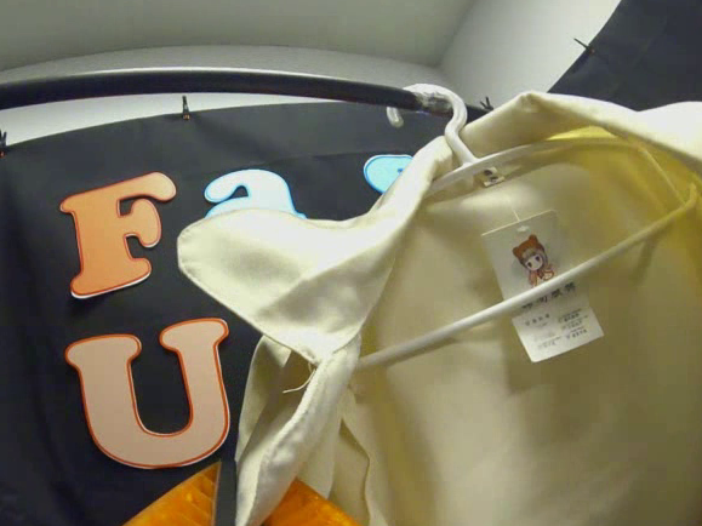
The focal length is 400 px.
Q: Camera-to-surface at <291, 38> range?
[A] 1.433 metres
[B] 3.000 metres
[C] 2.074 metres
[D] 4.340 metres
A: C
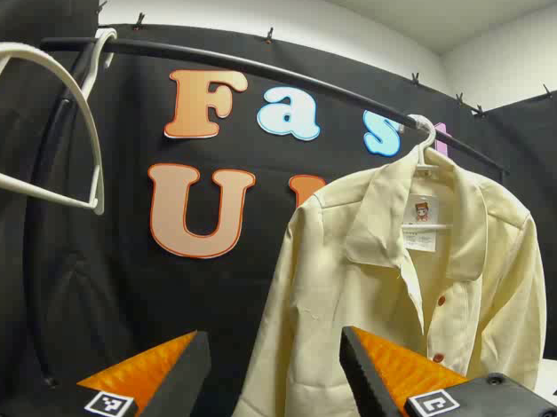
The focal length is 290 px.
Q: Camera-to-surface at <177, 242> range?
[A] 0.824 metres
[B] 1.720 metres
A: A
